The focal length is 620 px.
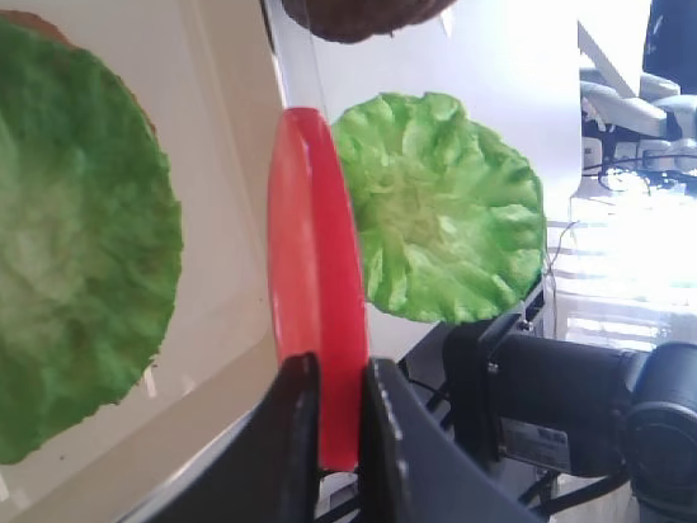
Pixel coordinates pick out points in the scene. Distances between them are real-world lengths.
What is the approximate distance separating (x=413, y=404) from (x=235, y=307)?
184 mm

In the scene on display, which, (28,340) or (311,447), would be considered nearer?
(311,447)

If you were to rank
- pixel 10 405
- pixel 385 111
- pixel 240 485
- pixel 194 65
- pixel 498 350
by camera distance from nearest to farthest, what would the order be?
pixel 240 485 → pixel 10 405 → pixel 194 65 → pixel 385 111 → pixel 498 350

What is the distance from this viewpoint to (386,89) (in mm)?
355

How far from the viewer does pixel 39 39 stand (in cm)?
17.2

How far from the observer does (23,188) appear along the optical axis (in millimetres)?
174

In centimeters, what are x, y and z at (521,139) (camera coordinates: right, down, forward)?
(14.4, -10.2, 52.0)

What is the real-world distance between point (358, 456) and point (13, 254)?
11.9 centimetres

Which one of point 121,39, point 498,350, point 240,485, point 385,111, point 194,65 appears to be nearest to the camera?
point 240,485

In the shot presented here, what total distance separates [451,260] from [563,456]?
24.1 centimetres

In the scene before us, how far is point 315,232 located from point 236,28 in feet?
0.533

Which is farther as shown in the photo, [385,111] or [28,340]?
[385,111]

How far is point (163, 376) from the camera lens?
0.244m

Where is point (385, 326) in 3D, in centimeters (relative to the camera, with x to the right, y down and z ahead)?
(2.2, 3.8, 36.6)

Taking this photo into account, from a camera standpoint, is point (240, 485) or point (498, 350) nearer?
point (240, 485)

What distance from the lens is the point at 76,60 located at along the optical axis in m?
0.182

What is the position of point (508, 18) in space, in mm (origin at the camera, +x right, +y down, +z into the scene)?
(123, -187, 478)

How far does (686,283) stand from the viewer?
3.215 meters

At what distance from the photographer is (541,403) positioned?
1.495ft

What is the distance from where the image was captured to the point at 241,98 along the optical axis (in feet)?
0.824

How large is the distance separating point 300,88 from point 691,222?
10.783 feet

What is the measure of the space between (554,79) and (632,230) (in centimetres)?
295.6

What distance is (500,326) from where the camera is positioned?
1.593 feet
